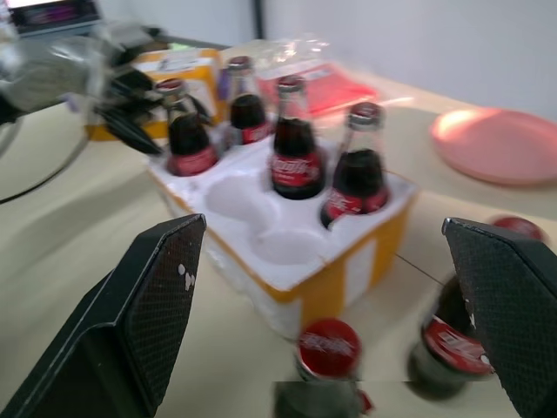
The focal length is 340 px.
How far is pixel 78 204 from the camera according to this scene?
0.50 meters

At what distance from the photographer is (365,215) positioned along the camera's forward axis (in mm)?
287

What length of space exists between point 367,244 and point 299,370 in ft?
0.50

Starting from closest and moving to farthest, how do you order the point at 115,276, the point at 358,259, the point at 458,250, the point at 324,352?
the point at 115,276 → the point at 458,250 → the point at 324,352 → the point at 358,259

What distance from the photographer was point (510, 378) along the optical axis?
7.1 centimetres

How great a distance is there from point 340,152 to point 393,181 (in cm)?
6.6

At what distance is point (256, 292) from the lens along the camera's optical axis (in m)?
0.28

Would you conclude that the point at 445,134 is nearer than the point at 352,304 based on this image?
No

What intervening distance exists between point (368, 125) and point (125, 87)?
0.28m

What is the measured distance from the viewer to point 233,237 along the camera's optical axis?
286 millimetres

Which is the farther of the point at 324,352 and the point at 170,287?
the point at 324,352

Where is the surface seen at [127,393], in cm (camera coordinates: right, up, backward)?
(-2.7, -3.4, -6.2)

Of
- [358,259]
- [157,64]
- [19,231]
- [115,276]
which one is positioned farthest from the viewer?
[157,64]

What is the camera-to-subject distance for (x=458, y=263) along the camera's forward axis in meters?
0.09

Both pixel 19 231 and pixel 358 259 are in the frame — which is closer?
pixel 358 259

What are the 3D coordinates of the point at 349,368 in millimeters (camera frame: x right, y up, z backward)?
(31, -68, -143)

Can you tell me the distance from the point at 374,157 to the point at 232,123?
0.19 m

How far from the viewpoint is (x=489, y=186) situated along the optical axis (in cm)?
45.1

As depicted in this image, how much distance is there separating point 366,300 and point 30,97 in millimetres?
415

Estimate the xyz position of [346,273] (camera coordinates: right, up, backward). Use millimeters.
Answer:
(60, -54, -284)

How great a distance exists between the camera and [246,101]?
38.6cm

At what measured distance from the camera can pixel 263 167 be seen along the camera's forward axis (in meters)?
0.37

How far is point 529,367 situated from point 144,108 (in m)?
0.42
